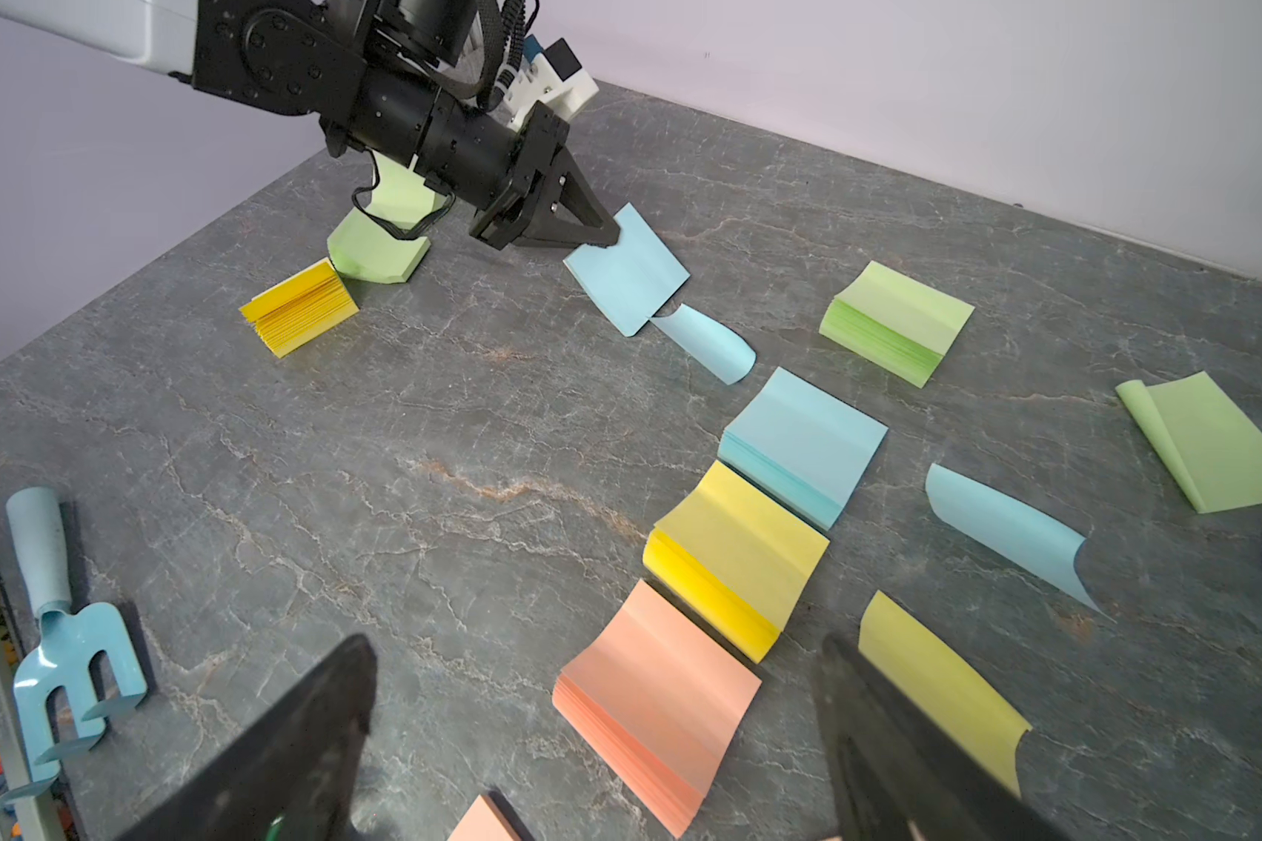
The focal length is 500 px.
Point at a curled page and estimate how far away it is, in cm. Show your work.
Position in the image: (708, 341)
Edges: (673, 312), (748, 373)
Size in the image = √((748 − 673)² + (373 − 312)²) = 97 px
Real size ≈ 7.5 cm
Distance from the camera = focal length × real size / size in the image = 500 × 7.5 / 97 = 38.7 cm
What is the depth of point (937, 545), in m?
0.29
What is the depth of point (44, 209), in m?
0.48
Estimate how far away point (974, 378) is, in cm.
34.1
